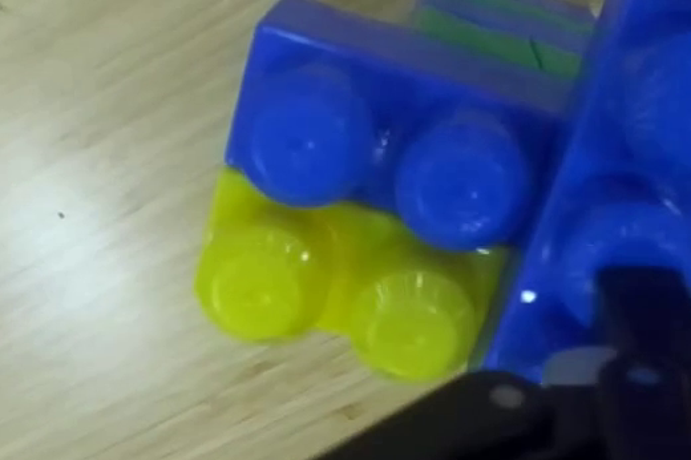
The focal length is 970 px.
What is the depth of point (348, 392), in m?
0.42
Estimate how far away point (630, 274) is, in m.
0.16
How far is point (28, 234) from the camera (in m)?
0.39
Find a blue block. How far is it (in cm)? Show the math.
Pixel: (399, 124)
Edges: (241, 85), (546, 172)
Size in the image = √((546 − 241)² + (172 − 85)²) = 317 px
Physical size ≈ 5.8 cm
Depth = focal length × physical size / size in the image = 970 × 5.8 / 317 = 17.7 cm
